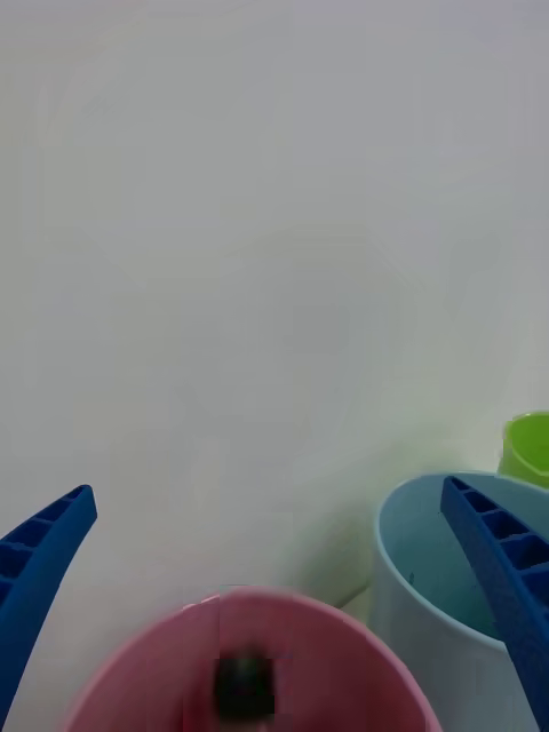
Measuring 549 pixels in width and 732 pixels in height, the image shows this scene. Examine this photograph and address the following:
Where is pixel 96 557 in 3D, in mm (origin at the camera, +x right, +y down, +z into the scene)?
(-111, 119, 281)

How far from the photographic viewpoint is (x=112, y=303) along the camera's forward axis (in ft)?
0.792

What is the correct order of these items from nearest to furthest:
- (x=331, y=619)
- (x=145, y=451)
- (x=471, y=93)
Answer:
(x=331, y=619) → (x=145, y=451) → (x=471, y=93)

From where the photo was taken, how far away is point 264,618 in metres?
0.257

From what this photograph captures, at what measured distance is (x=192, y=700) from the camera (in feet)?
0.855

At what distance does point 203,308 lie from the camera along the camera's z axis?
274 mm

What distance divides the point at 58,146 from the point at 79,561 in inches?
9.14

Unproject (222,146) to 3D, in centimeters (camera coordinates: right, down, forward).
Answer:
(-2.8, -12.5, 25.2)

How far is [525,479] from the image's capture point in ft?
1.284

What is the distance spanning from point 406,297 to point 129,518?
0.277 meters

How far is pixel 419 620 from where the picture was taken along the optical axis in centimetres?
25.9

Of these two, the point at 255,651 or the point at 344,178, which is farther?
the point at 344,178

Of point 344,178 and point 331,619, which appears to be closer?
point 331,619

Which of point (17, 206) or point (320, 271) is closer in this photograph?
point (17, 206)

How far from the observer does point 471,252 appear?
0.421 m

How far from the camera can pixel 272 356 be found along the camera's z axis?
1.038 ft

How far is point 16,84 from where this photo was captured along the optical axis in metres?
0.192

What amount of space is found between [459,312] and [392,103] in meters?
0.206

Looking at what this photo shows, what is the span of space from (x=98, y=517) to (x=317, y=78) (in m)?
0.301

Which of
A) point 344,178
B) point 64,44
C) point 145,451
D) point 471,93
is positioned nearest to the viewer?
point 64,44

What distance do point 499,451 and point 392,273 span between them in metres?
0.337

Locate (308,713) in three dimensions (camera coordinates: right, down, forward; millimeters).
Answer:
(21, 204, 264)

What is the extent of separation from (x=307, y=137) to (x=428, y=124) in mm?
121
